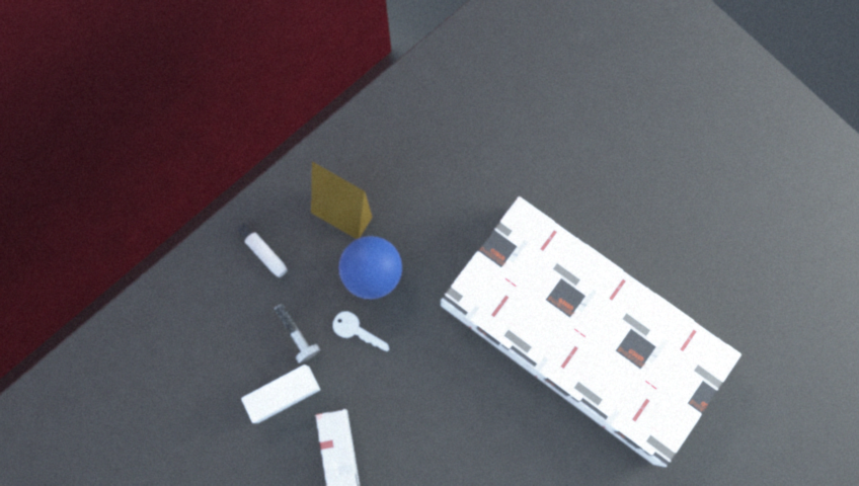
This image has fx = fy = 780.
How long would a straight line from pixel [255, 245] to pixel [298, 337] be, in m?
0.084
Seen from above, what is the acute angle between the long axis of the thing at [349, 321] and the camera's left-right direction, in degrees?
31
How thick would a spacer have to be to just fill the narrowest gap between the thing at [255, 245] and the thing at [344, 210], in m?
0.045
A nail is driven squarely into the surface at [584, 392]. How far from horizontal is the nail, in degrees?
90
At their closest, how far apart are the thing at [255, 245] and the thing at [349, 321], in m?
0.056
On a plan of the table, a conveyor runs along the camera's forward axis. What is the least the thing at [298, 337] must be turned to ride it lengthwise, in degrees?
33
